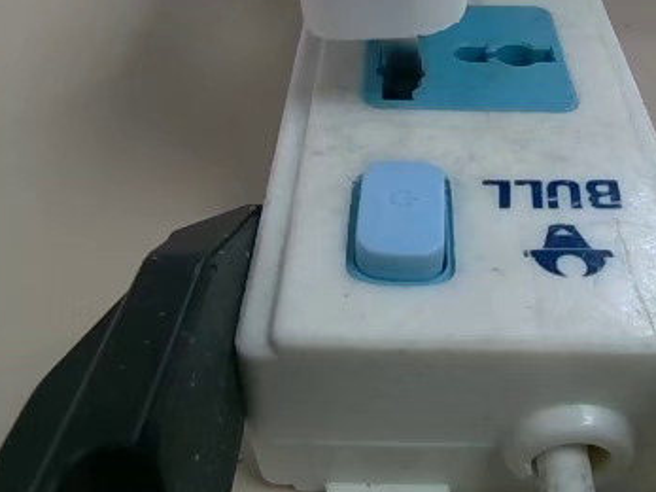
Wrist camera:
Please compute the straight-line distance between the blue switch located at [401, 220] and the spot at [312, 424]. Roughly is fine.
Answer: ~3 cm.
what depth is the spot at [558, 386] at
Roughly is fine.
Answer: ~8 cm.
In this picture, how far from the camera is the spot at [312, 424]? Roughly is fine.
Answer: ~9 cm.
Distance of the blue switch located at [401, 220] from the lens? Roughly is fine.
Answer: ~9 cm.
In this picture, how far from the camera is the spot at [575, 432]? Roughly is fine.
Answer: ~8 cm.
